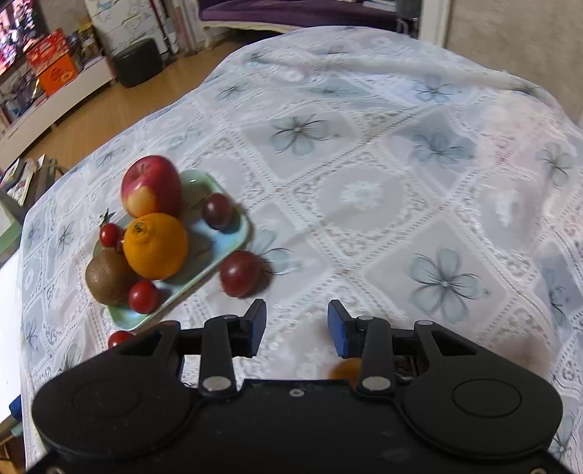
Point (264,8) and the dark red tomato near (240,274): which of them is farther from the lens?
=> Point (264,8) lies farther out.
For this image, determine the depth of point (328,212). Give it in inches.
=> Close to 10.7 inches.
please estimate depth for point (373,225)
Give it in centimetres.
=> The camera is 25.8 centimetres from point (373,225).
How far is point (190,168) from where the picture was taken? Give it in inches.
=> 13.0 inches from the camera.
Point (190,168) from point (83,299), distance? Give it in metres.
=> Looks like 0.221 metres.
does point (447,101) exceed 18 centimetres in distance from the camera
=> yes
